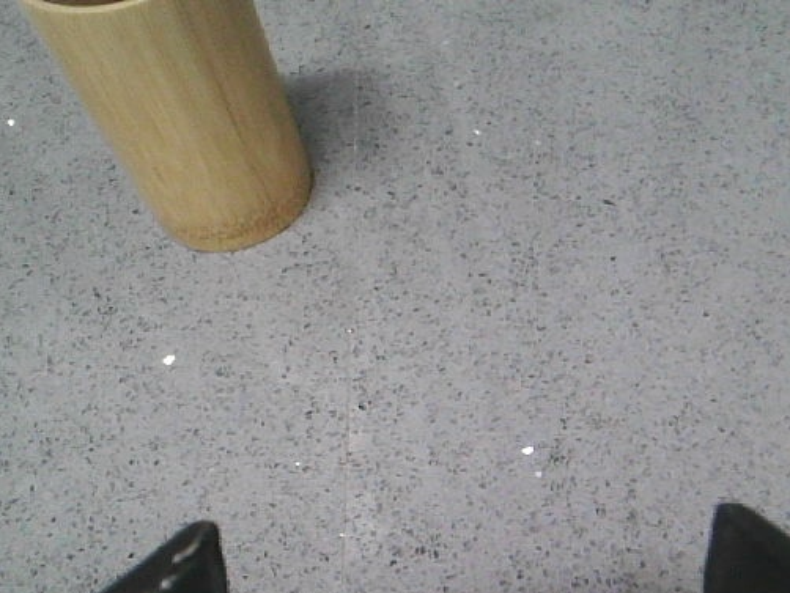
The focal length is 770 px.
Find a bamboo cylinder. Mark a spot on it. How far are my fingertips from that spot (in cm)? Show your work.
Where the fingertips would meet: pixel (480, 571), depth ≈ 11.7 cm
Bamboo cylinder: pixel (173, 77), depth ≈ 28.0 cm
Ahead = object depth - fingertip depth = 28.0 - 11.7 = 16.3 cm
Right of the fingertips ≈ -10.6 cm
Down from the fingertips ≈ -13.3 cm
Distance = sqrt(ahead^2 + right^2 + down^2) = sqrt(16.3^2 + (-10.6)^2 + (-13.3)^2) = 23.6 cm
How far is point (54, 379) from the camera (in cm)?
33.8
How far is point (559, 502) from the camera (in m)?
0.294
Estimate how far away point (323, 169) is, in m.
0.392
